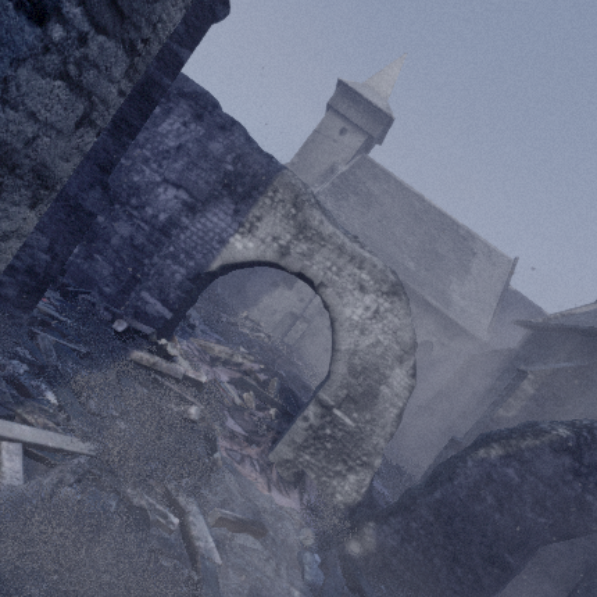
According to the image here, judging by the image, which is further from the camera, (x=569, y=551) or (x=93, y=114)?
(x=569, y=551)

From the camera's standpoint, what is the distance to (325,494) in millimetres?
6917

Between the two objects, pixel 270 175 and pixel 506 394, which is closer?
pixel 270 175

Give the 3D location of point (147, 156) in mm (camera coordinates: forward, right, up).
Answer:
(8078, -2792, 2616)

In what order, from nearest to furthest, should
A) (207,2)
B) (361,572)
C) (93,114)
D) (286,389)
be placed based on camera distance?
(93,114)
(207,2)
(361,572)
(286,389)

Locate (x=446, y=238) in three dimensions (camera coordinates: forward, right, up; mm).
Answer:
(29134, 9398, 3865)

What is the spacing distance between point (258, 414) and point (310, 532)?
11.9 feet

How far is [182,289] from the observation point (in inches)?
310

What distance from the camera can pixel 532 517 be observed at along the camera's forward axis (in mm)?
6096

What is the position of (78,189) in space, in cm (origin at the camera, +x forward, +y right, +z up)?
(547, -278, 137)

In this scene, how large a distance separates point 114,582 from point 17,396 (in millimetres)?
2234

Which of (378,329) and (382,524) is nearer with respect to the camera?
(382,524)

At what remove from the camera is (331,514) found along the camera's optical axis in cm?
662

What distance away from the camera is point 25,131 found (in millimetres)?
2045

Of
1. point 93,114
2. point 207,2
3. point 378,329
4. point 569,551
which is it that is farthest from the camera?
point 569,551

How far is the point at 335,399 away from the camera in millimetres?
7449

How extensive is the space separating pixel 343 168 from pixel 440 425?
58.0 ft

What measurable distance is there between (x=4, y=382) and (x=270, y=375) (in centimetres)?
758

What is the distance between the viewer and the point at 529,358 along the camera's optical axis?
53.8ft

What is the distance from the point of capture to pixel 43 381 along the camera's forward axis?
4.79 meters

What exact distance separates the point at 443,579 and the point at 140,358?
17.7 ft

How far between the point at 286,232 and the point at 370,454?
4013 mm

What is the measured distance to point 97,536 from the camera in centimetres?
315
